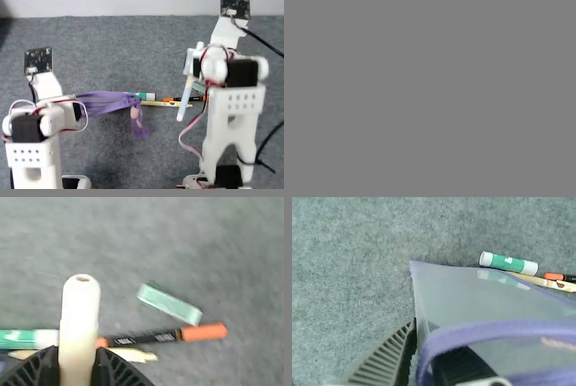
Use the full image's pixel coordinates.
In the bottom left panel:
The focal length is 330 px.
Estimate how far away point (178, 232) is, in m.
0.35
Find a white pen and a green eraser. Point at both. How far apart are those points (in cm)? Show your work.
White pen: at (79, 311), depth ≈ 11.6 cm
Green eraser: at (169, 305), depth ≈ 31.9 cm
Offset in the image plane ≈ 7.5 cm
Depth offset = 31.9 - 11.6 = 20.3 cm
Straight-line distance = √(offset in the image plane² + depth offset²) = √(7.5² + 20.3²) = 21.6 cm
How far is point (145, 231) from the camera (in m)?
0.35
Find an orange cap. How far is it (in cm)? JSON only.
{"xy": [205, 332], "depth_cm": 31.3}
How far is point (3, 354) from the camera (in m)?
0.34
